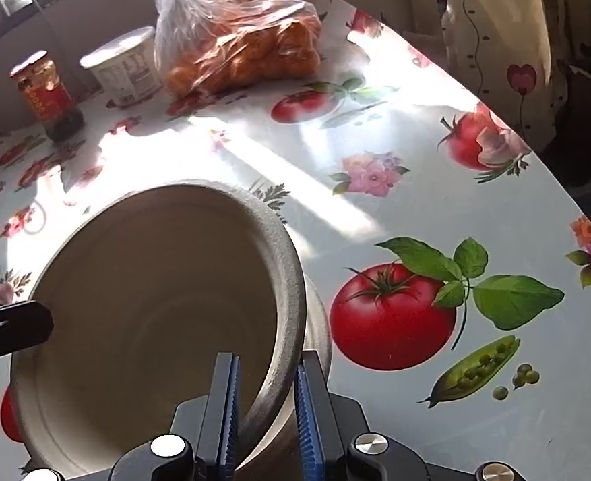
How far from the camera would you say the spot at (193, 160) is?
38.5cm
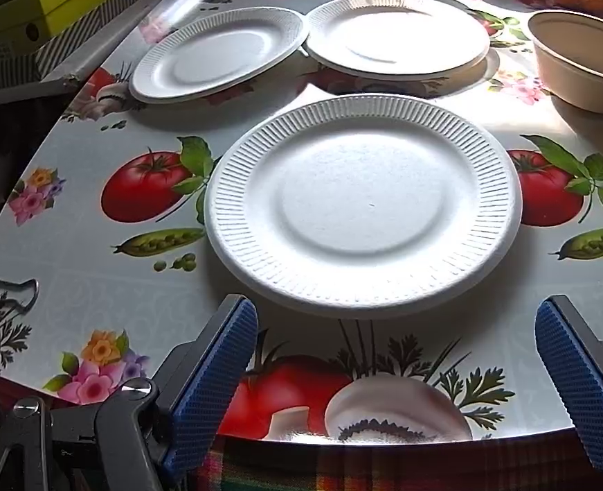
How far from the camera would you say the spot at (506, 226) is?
19.4cm
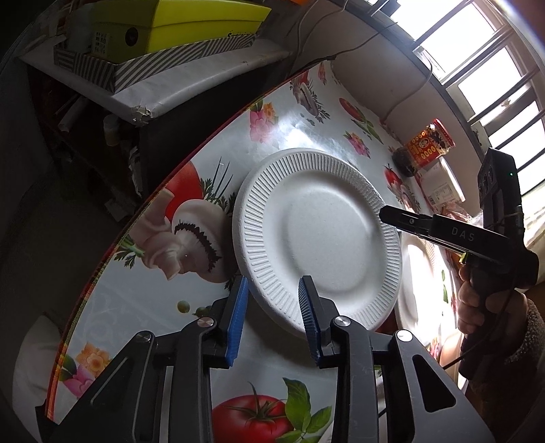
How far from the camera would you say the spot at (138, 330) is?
9.2cm
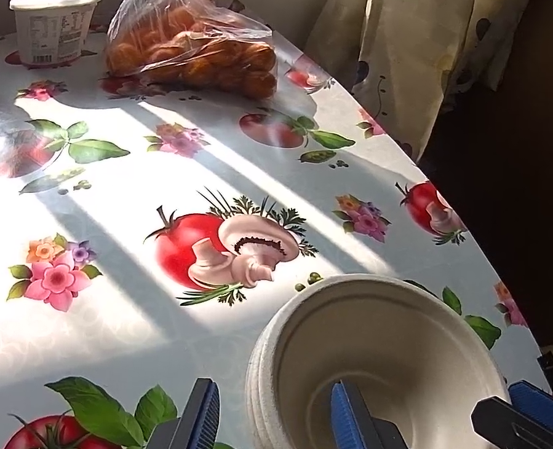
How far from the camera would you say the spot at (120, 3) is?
54.0cm
